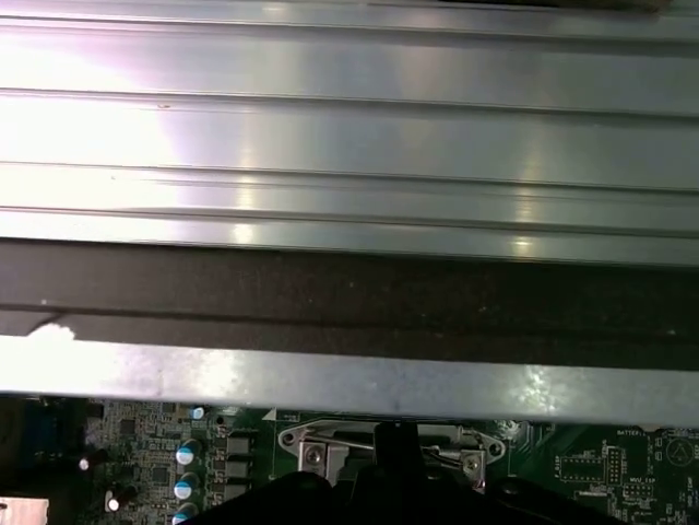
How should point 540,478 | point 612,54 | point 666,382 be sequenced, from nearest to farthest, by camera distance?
point 666,382, point 540,478, point 612,54

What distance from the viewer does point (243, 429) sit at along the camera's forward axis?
197mm

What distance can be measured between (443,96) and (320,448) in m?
0.186

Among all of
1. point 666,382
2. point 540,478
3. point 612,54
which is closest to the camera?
point 666,382

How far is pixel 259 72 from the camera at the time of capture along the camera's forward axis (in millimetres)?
230

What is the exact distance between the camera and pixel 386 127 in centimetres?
23.0

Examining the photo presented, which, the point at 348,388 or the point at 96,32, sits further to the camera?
the point at 96,32

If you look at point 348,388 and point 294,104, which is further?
point 294,104

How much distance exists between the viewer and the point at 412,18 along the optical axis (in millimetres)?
229

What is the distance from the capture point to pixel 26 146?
23.3 centimetres

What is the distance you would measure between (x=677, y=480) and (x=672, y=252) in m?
0.119

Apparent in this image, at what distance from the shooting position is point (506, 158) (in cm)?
22.9

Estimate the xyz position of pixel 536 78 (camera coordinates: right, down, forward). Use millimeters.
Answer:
(100, -102, 227)

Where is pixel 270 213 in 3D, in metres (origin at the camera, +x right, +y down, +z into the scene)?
(-0.042, -0.031, 0.238)

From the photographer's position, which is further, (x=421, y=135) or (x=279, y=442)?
(x=421, y=135)

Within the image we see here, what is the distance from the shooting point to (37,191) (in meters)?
0.235

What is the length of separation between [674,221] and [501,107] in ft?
0.376

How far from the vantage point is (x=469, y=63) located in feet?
0.748

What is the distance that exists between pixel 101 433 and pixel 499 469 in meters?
0.184

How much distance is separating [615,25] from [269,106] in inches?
7.41

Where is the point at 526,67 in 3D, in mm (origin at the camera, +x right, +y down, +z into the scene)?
(95, -108, 227)

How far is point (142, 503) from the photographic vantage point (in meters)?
0.196
